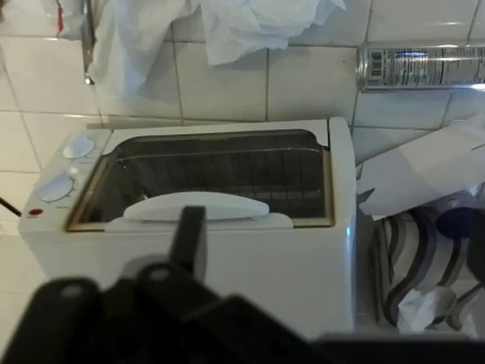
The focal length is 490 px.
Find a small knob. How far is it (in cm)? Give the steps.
Pixel: (52, 191)
Edges: (39, 199), (72, 179)
Span in the image = sqrt((72 - 39)^2 + (199 - 179)^2) = 39 px
True span: about 4.2 cm
Depth = focal length * true span / span in the image = 490 * 4.2 / 39 = 52.8 cm
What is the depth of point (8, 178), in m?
0.769
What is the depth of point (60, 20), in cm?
57.0
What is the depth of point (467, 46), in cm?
54.3
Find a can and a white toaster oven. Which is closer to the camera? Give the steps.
Can: pixel (421, 67), depth: about 54.4 cm
White toaster oven: pixel (262, 171), depth: about 61.8 cm
Compare the depths: 54.4 < 61.8
Closer to the camera: can
